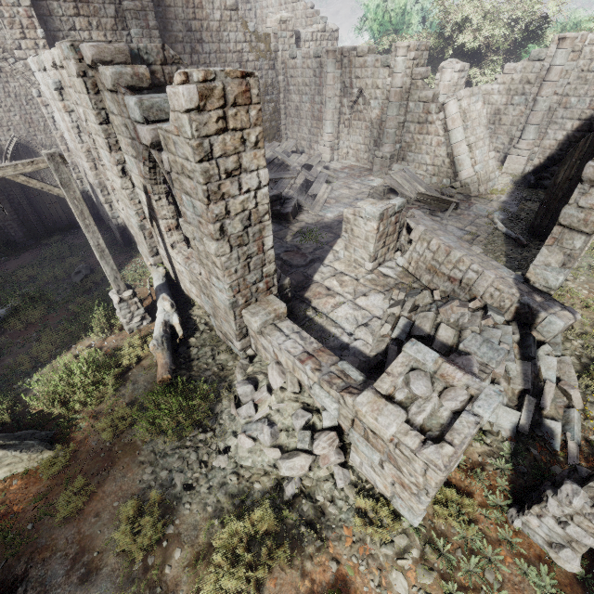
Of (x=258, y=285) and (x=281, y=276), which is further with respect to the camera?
(x=281, y=276)

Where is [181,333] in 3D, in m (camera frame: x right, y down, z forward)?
(-3.06, 0.97, 7.86)

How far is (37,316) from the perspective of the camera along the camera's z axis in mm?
9781

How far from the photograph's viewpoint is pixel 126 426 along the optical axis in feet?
19.8

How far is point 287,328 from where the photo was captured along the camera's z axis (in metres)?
6.60

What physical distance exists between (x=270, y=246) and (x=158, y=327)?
3.99 metres

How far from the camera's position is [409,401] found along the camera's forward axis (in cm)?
420

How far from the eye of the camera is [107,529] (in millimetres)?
4754

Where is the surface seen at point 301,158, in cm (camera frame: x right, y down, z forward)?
(24, -807, 1727)

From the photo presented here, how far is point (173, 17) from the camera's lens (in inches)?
615

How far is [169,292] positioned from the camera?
9.53 metres

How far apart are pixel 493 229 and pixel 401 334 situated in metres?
7.87

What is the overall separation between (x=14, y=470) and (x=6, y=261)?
12.6 m

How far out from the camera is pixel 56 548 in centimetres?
462

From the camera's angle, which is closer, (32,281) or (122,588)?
(122,588)

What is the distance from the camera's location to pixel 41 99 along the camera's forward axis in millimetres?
13625

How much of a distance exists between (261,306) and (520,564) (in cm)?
584

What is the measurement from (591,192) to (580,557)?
7.00 meters

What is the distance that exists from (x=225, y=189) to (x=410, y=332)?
5.12 m

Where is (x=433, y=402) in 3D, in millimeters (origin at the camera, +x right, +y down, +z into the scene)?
(1900, 1462, 4121)

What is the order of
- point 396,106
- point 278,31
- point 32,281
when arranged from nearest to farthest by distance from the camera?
point 32,281, point 396,106, point 278,31

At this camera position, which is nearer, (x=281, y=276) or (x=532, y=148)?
(x=281, y=276)

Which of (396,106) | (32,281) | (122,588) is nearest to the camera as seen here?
(122,588)
